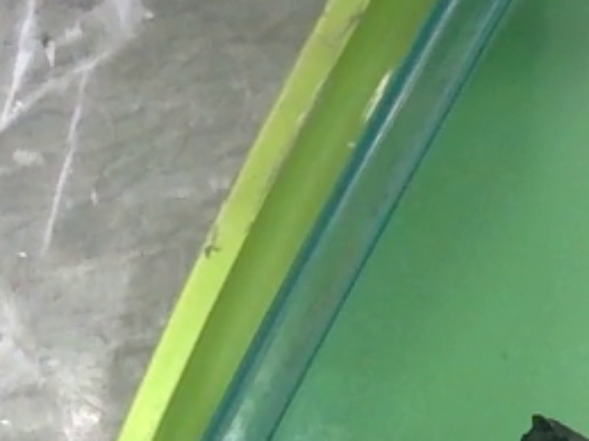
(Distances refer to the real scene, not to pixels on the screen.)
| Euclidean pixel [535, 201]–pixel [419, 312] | 5.2 centimetres |
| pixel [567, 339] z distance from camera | 33.1 centimetres |
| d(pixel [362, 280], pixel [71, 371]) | 10.0 centimetres |
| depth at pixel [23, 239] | 30.9 centimetres |
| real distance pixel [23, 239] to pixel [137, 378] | 5.8 centimetres |
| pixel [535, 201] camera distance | 32.1 centimetres |
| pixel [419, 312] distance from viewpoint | 32.4 centimetres |
